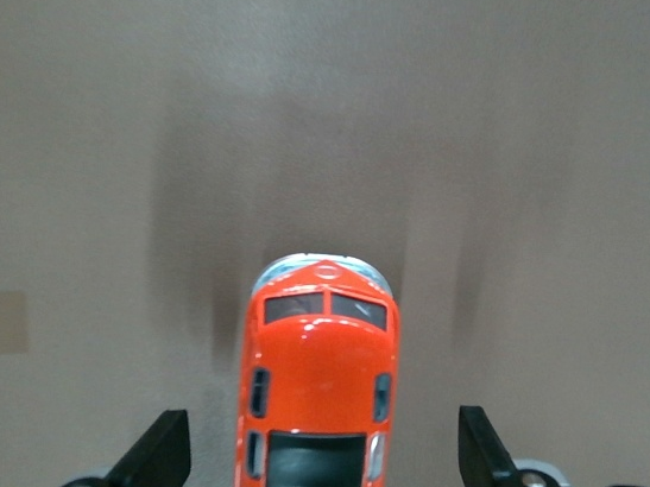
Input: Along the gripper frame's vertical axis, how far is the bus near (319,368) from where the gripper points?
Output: Up: 3.2 cm
